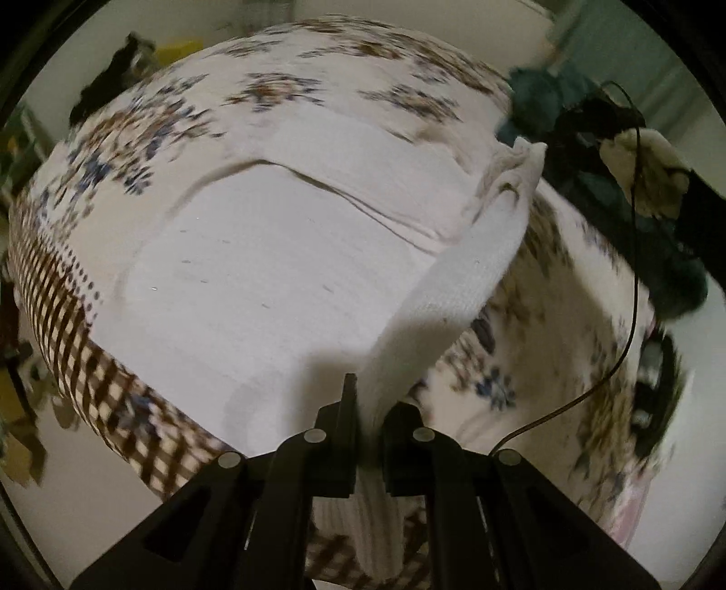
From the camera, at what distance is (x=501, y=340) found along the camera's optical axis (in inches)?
12.64

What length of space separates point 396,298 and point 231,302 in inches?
6.66

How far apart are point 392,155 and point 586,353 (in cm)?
46.0

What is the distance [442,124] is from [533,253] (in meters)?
0.33

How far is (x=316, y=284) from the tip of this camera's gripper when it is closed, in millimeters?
161

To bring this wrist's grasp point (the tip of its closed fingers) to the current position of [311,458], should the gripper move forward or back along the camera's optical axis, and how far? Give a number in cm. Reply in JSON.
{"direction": "back", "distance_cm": 6.3}

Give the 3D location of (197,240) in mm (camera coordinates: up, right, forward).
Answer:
(69, -185, 257)

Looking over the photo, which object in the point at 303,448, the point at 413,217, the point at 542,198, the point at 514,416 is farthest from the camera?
the point at 542,198

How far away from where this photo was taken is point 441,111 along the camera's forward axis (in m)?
0.51

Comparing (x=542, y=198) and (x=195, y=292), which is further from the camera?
(x=542, y=198)

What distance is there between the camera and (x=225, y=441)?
0.20m

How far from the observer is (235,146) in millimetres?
321

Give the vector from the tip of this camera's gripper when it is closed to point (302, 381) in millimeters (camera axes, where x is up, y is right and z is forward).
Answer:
(-35, -57, 106)

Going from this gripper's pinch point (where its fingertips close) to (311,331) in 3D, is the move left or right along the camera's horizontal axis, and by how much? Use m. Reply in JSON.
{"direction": "left", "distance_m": 0.052}

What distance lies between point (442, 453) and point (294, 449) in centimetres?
4.1

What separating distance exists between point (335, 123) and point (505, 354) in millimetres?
436

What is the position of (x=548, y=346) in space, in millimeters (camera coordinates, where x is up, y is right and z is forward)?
(-62, 265, 337)

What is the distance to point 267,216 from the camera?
0.29 m

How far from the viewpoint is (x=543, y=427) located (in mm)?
284

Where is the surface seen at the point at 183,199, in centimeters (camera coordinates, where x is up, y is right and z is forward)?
(12.9, -22.5, 27.0)

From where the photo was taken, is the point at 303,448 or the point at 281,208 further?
the point at 281,208

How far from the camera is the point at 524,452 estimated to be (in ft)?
0.87

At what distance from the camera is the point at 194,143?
1.011 ft

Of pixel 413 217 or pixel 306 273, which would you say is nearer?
pixel 306 273

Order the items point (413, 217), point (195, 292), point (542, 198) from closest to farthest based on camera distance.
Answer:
point (195, 292) → point (413, 217) → point (542, 198)

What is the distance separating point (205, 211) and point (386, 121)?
355 millimetres

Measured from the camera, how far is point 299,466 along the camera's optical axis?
0.200 feet
